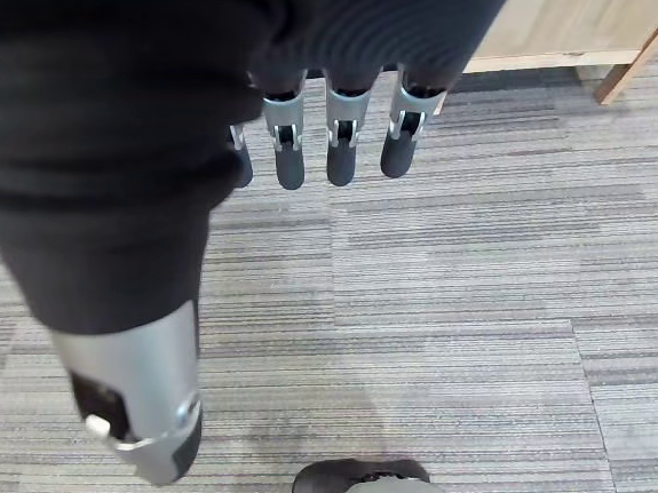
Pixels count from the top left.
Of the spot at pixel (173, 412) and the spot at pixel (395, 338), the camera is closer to the spot at pixel (173, 412).
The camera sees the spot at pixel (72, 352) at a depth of 5.8 cm.
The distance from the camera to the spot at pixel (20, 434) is 44.6 cm.
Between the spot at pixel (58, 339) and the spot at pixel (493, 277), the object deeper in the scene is the spot at pixel (493, 277).
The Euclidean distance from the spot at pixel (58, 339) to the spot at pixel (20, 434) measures 58.5 cm.
